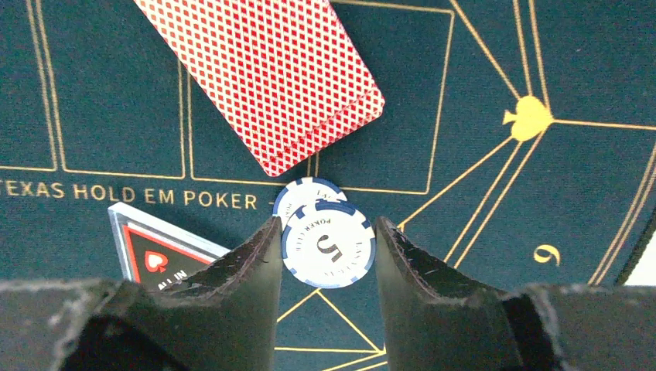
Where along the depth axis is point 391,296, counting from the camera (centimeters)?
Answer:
Approx. 10.4 cm.
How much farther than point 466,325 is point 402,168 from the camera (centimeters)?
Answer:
Approx. 12.4 cm.
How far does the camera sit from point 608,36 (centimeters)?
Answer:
Approx. 15.8 cm.
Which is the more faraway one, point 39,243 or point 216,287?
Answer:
Point 39,243.
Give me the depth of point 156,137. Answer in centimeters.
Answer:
Approx. 16.3 cm.
